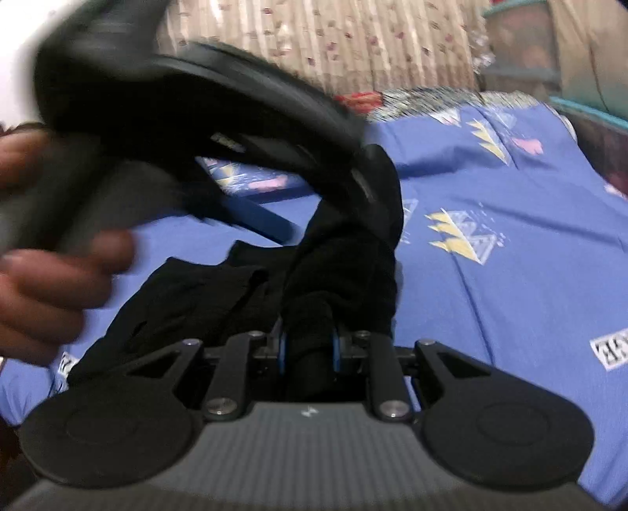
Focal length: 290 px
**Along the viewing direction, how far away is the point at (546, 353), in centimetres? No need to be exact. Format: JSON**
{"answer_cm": 17}

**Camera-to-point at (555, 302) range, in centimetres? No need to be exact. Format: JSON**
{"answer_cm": 20}

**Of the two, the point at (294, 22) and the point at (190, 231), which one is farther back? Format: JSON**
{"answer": "point at (294, 22)"}

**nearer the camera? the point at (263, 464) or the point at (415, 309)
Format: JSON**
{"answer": "point at (263, 464)"}

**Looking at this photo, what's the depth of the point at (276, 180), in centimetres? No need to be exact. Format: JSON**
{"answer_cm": 58}

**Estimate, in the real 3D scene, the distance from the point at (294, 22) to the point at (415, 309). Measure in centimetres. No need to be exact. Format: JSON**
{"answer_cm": 133}

